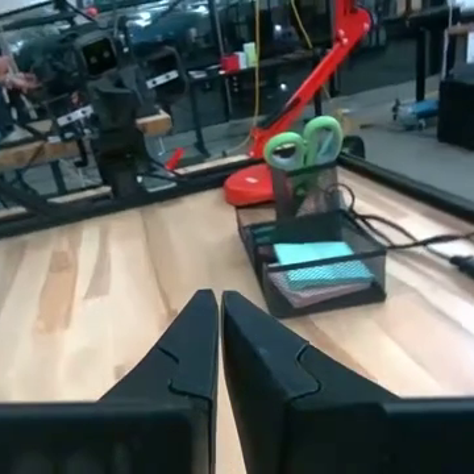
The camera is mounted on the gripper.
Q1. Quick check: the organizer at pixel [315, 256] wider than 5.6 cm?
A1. Yep.

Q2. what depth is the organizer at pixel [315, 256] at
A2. Roughly 43.1 cm.

